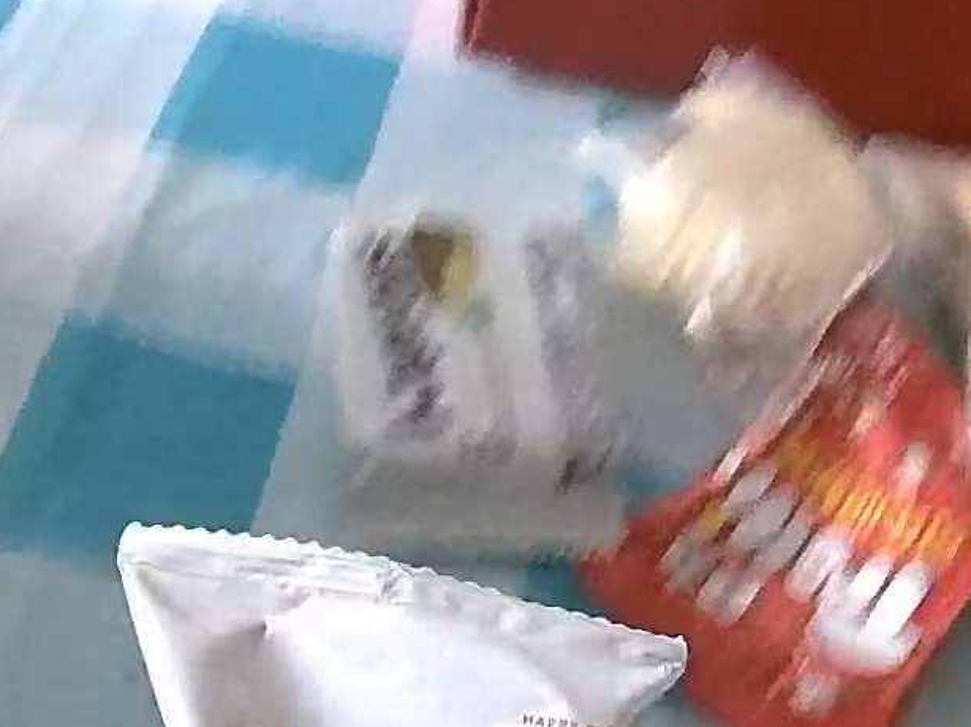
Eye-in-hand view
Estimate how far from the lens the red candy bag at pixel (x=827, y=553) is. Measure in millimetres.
Approximately 242 millimetres.
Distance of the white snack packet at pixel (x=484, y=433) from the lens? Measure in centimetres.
Approximately 23.8 centimetres.
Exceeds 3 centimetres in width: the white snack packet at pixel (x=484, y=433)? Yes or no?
Yes.
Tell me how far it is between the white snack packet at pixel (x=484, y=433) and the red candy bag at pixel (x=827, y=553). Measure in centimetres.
Approximately 7.8 centimetres.
